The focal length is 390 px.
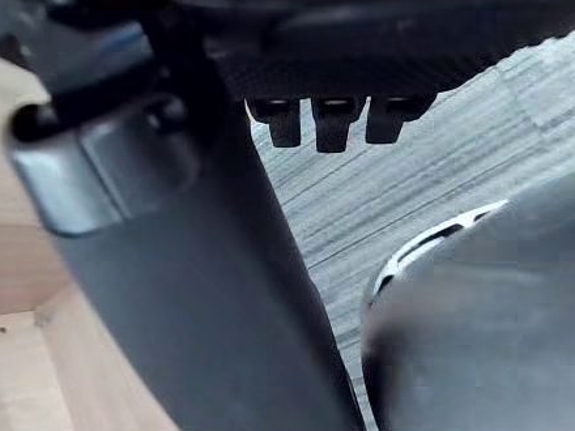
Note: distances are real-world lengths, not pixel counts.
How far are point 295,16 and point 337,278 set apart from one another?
56.6 cm

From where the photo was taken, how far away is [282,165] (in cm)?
65.5

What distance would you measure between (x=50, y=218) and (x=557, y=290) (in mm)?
89

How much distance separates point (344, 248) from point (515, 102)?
29.1cm

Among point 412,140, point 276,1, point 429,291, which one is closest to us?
point 276,1

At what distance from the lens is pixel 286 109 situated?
5.32 inches

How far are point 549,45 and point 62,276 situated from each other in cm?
81.7

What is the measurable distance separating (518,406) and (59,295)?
0.868m

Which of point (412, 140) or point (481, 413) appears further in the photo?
point (412, 140)

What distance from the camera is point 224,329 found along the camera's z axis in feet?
0.187

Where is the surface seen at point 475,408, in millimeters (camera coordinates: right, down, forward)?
(32, 33, 67)

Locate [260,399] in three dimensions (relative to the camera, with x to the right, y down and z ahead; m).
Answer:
(-0.004, 0.030, 0.063)

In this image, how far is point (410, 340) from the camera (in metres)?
0.093

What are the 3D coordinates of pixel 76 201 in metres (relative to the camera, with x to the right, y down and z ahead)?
(-0.025, -0.002, 0.046)

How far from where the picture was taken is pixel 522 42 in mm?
62

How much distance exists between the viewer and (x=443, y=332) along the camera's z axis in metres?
0.087

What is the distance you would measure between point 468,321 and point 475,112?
528 millimetres

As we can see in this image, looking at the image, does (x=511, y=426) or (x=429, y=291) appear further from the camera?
(x=429, y=291)

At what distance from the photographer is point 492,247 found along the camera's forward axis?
0.317 feet

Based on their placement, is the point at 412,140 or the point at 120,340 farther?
the point at 412,140

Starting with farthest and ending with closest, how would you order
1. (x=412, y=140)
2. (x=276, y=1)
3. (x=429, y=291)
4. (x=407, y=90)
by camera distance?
(x=412, y=140), (x=429, y=291), (x=407, y=90), (x=276, y=1)

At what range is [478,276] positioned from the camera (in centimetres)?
9.2

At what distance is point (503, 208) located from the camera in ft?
0.356
